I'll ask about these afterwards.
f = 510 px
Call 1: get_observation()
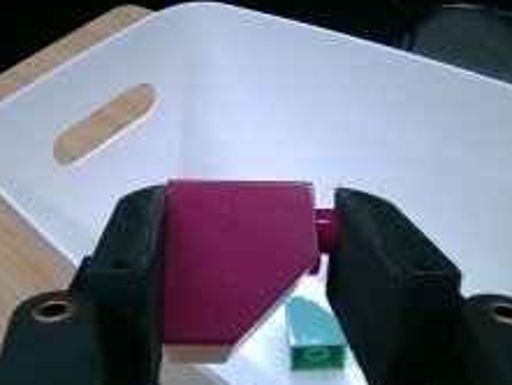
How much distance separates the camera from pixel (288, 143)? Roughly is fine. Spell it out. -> fourteen inches
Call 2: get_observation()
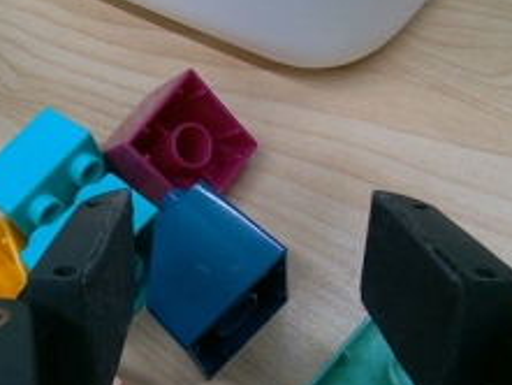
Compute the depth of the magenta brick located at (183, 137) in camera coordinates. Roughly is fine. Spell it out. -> six inches
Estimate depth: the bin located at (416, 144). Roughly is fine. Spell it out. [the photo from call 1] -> eleven inches
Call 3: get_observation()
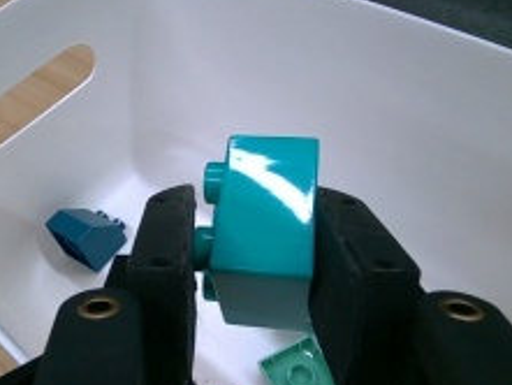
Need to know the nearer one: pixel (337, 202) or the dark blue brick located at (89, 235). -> pixel (337, 202)
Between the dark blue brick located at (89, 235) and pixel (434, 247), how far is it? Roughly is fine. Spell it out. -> seven inches
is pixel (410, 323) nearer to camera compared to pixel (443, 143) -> yes
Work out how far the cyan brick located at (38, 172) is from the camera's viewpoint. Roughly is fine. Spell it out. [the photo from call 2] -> five inches
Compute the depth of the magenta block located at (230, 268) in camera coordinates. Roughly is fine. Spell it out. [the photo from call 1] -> four inches
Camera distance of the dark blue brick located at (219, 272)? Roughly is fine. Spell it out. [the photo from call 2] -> four inches
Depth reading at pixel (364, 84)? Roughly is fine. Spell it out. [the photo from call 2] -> seven inches
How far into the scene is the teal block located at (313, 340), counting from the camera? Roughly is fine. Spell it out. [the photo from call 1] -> eleven inches
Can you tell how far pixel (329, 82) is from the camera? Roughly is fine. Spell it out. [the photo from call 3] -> ten inches
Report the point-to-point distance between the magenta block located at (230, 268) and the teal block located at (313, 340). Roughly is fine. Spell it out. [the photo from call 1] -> eight inches
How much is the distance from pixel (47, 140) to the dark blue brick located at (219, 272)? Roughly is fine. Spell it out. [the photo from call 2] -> three inches
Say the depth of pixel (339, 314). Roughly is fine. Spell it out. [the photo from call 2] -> five inches
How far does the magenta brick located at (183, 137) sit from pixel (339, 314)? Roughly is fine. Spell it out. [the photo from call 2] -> three inches
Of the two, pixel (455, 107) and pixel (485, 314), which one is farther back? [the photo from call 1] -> pixel (455, 107)
